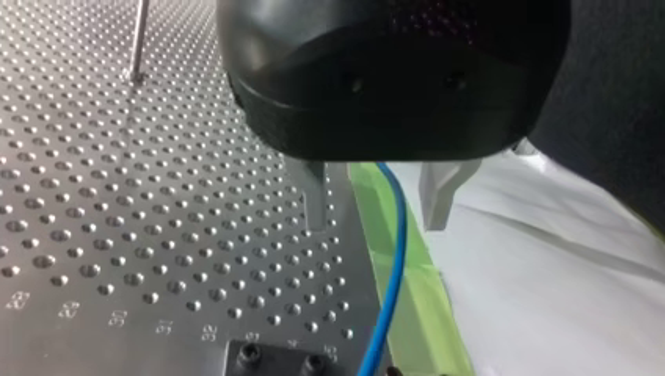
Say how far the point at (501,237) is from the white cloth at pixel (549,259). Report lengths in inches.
Approx. 1.8 inches
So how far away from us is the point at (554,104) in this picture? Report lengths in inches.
Approx. 28.8 inches
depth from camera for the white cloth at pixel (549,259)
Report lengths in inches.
Approx. 16.3 inches
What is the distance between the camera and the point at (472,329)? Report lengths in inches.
Approx. 11.5 inches
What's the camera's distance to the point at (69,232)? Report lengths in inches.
Approx. 9.5 inches
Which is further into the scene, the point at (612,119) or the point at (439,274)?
The point at (612,119)
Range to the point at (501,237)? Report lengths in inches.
Approx. 16.4 inches
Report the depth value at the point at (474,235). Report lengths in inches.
Approx. 15.7 inches
